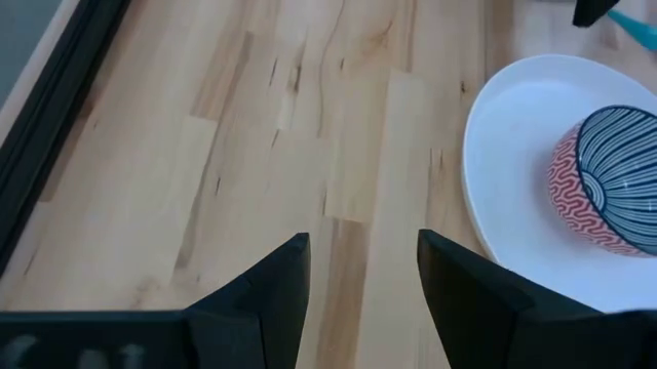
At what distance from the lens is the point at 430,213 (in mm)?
270

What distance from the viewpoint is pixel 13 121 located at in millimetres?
211

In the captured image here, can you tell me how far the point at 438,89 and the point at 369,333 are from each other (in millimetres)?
222

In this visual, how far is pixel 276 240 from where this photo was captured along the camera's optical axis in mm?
239

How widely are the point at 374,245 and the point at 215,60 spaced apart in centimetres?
19.7

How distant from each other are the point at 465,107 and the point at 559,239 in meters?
0.143

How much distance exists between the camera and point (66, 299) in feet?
0.662

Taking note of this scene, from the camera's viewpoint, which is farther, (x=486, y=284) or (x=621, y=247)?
(x=621, y=247)

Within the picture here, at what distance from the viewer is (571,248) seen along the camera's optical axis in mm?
284

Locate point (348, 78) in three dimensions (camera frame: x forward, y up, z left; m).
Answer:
(0.294, 0.097, -0.015)

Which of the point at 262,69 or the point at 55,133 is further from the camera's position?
the point at 262,69

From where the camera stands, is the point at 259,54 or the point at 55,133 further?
the point at 259,54

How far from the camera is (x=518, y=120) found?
31.2 cm

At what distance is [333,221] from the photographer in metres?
0.252

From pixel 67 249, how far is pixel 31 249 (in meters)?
0.020

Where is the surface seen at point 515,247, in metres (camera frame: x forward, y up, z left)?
(0.272, -0.049, -0.152)

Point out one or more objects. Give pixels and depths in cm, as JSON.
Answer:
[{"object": "plate", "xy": [513, 154], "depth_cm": 30.1}]

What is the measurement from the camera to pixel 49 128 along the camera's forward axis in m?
0.218
